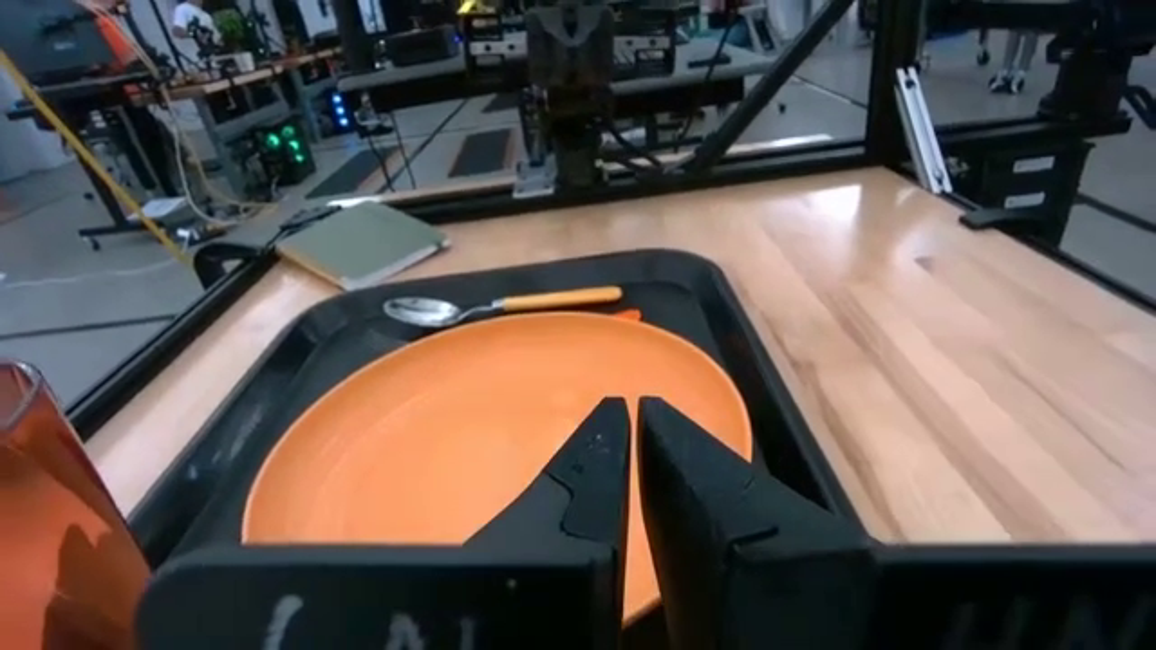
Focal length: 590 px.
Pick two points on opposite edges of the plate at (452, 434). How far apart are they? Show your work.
True span ≈ 24.2 cm
Edges: (250, 496), (712, 359)
Span in the image = √((712 − 250)² + (496 − 359)²) = 482 px
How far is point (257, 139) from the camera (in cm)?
458.5
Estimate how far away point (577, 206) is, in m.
0.693
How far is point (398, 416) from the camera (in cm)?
36.0
